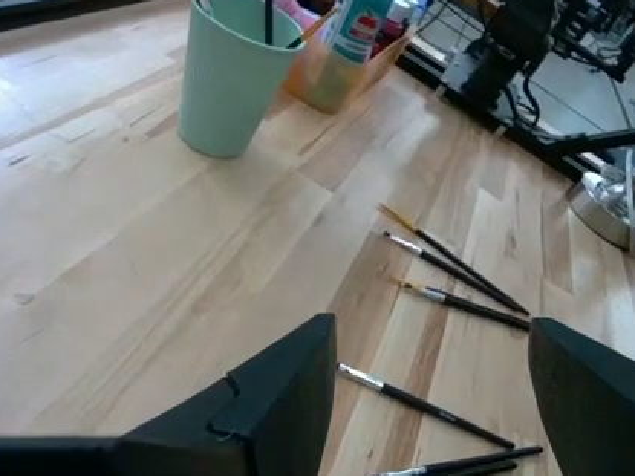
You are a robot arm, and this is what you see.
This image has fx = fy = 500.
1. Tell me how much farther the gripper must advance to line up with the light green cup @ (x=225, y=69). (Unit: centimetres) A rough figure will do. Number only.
26
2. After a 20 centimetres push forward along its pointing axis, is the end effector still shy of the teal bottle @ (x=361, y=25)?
Yes.
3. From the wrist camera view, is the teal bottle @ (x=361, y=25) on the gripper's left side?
Yes.
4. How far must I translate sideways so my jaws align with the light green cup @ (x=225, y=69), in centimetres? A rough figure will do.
left: 12
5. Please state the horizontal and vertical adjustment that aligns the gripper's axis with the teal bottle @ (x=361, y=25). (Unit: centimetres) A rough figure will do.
left: 4 / up: 11
